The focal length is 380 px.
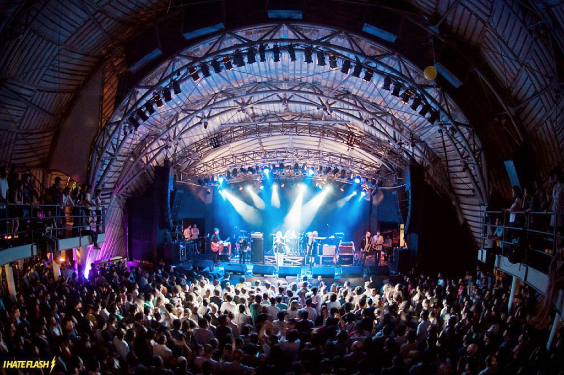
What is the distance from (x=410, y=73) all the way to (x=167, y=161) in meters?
8.57

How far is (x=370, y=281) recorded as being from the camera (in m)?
12.0

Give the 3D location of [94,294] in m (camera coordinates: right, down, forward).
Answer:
(-4.53, 2.59, 9.20)

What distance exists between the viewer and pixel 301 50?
11.3 meters

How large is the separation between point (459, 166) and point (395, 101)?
11.3 ft

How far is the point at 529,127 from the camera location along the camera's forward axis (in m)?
9.36

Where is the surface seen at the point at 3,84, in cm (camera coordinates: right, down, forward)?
(-699, -258, 951)

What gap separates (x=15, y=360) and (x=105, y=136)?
9.31 m

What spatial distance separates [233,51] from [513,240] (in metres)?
9.18

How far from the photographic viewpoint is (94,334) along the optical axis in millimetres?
6871

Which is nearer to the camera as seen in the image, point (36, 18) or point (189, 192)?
point (36, 18)

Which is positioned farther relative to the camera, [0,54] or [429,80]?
[429,80]

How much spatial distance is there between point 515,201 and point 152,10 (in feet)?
34.4

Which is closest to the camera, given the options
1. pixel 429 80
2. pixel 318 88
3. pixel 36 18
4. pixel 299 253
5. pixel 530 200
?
pixel 530 200

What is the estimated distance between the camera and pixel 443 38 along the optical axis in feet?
31.6

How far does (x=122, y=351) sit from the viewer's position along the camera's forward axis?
581 cm

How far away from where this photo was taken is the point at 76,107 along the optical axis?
12328mm

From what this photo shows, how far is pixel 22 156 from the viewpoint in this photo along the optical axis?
1187 cm

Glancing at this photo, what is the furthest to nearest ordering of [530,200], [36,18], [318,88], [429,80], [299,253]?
[299,253] → [318,88] → [429,80] → [36,18] → [530,200]

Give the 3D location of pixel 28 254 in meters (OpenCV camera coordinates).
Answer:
(-5.71, 1.51, 8.55)

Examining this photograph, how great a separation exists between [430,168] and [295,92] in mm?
7005

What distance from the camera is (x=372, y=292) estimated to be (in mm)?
9852

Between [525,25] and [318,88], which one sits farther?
[318,88]
